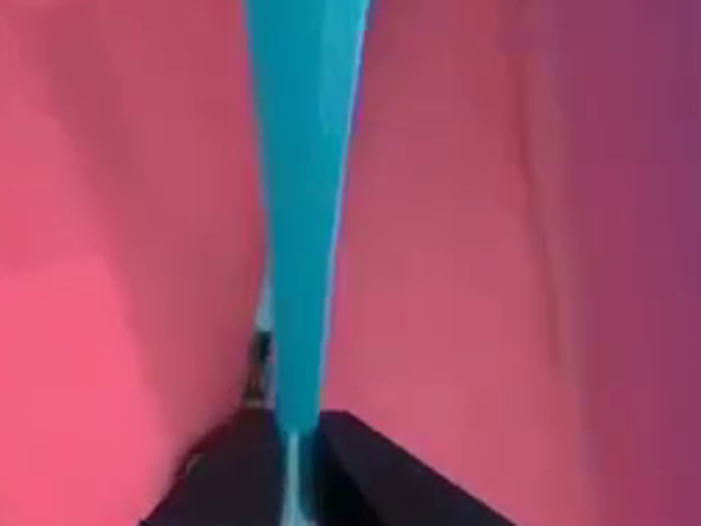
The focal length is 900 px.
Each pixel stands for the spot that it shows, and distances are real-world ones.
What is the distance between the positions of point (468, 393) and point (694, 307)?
46 mm

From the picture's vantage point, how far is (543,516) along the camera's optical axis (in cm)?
19.8

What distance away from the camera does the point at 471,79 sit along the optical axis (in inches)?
6.71

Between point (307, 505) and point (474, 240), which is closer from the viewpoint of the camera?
point (307, 505)

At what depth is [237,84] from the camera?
169 mm

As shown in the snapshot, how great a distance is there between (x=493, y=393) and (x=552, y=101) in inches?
2.33

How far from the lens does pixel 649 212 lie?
0.179 m

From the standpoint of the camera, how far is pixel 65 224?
0.175 m

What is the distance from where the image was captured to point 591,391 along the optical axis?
7.49 inches

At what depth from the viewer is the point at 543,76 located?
0.559ft

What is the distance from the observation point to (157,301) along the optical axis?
7.15 inches

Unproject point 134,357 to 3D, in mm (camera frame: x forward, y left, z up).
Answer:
(185, 45, -20)

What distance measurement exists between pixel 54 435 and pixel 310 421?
0.107 meters

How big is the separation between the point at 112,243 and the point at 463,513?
0.379 feet

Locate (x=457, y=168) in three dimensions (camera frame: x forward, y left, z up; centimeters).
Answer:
(17.6, -1.9, 1.8)

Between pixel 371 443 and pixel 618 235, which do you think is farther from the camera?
pixel 618 235

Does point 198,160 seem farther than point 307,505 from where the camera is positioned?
Yes
